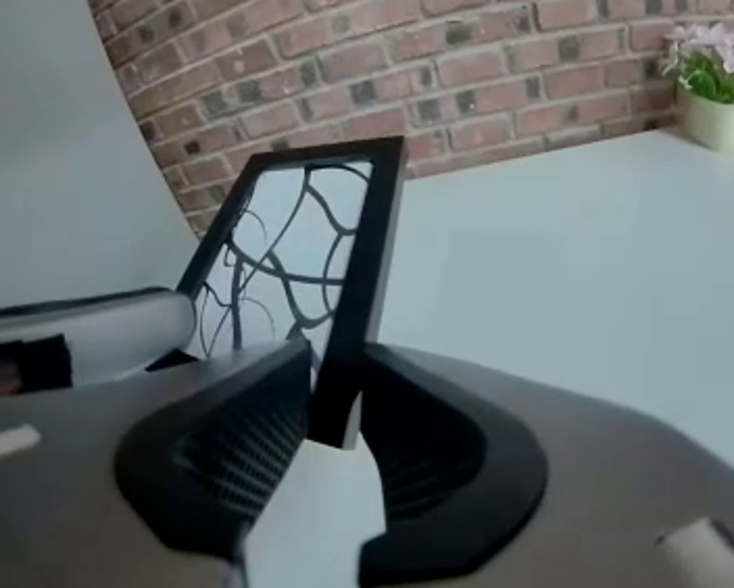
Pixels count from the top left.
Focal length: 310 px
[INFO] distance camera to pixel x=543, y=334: 10.9 in
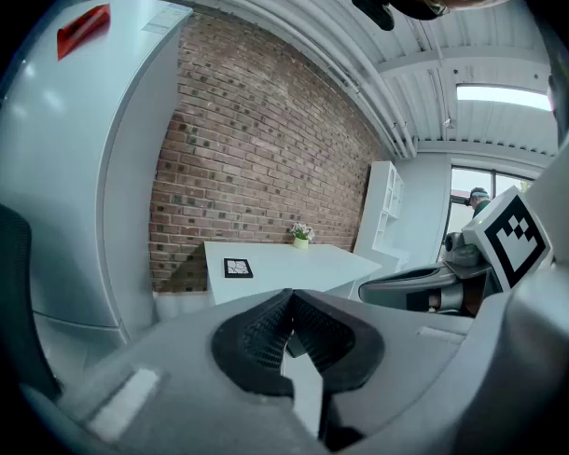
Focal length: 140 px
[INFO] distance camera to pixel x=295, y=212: 45.3 in
